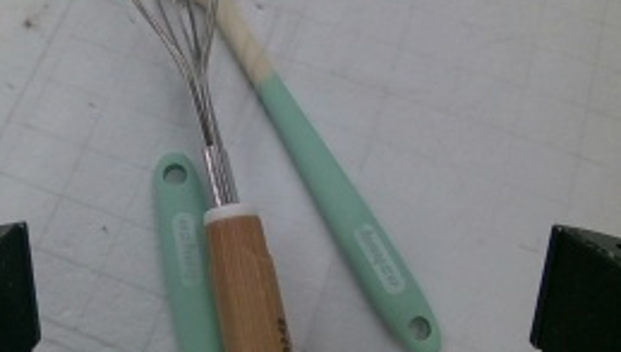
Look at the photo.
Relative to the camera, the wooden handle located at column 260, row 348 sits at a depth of 0.14m.
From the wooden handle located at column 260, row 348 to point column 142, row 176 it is 0.07m.
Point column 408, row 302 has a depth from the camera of 0.17m.
